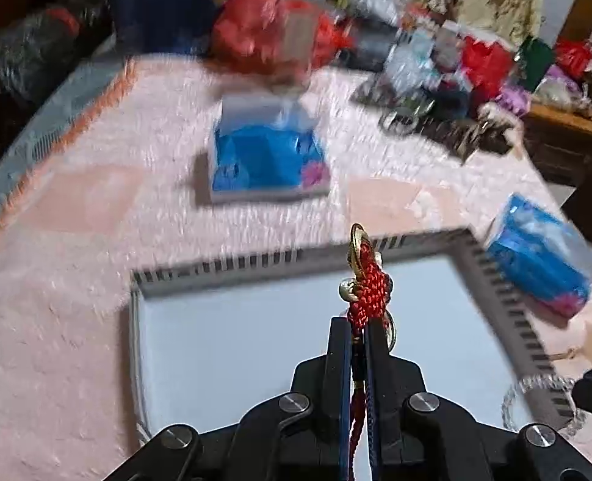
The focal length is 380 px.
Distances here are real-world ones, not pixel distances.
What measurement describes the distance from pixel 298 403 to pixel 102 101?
1.941 ft

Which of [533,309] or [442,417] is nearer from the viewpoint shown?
[442,417]

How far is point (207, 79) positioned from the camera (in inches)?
22.59

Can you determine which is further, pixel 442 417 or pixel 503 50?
pixel 503 50

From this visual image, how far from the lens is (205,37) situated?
631mm

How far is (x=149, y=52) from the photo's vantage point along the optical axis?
625 mm

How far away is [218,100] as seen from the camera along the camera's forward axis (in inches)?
20.92

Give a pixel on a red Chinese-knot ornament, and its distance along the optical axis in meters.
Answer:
(365, 278), 0.134 meters

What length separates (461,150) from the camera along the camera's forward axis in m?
0.511

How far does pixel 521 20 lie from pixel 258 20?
2.745 m

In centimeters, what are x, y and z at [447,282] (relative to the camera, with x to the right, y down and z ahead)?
(15.1, 4.3, 35.6)

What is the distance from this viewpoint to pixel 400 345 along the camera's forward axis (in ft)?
1.013

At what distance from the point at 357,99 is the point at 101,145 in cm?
39.9

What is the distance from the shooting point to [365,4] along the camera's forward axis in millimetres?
693

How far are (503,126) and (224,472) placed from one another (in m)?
0.629

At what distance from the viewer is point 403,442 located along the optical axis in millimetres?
69

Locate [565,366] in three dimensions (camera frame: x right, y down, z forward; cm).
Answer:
(27.4, 13.3, 30.0)

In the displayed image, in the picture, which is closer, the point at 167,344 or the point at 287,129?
the point at 167,344
